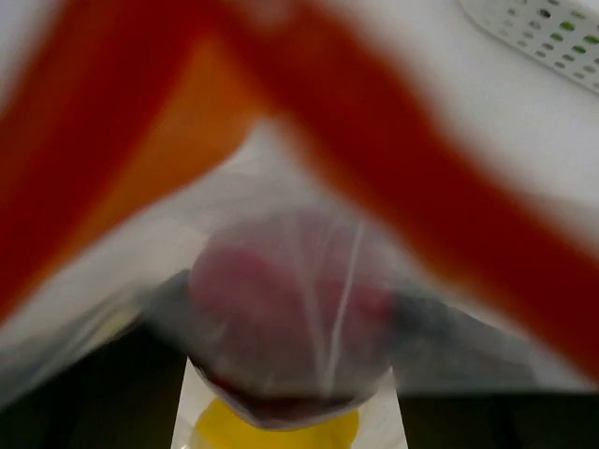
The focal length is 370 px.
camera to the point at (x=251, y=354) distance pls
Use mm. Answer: 95 mm.
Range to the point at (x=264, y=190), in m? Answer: 0.226 m.
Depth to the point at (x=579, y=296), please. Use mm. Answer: 205 mm.
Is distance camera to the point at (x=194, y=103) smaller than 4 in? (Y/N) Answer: N.
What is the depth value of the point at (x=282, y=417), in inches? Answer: 3.8 in.
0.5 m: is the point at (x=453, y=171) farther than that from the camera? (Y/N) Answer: N.
